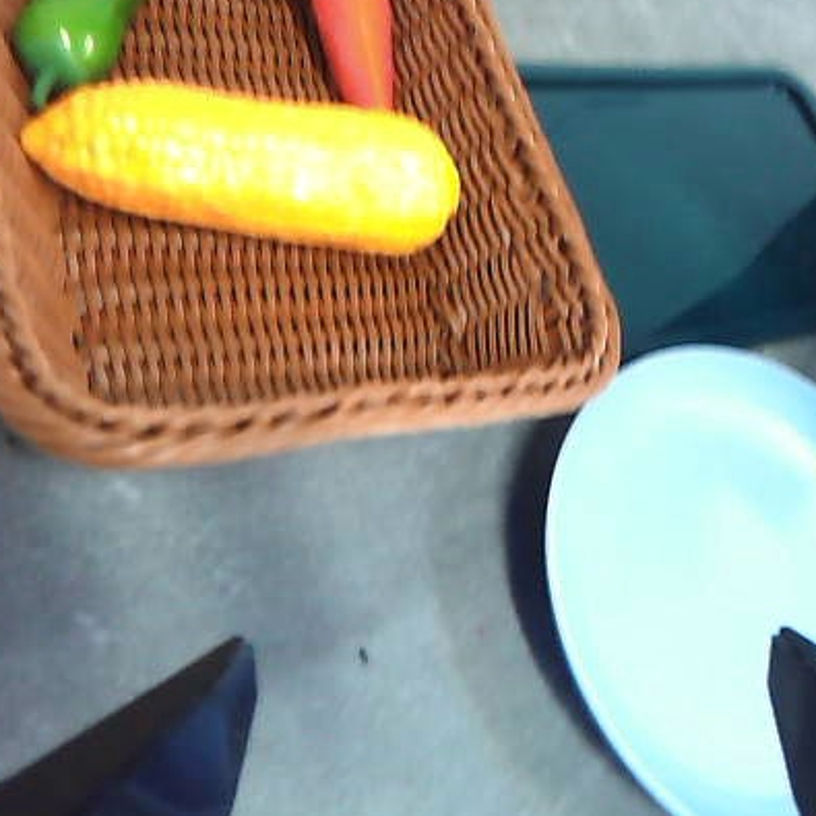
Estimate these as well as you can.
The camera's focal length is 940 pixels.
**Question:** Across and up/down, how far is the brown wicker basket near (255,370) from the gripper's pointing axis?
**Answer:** left by 3.5 inches, down by 0.8 inches

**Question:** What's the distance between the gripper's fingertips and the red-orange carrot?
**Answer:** 12.6 inches

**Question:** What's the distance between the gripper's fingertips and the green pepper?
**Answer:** 11.7 inches

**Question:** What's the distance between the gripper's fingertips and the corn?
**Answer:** 9.0 inches

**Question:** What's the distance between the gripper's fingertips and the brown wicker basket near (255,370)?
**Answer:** 8.6 inches

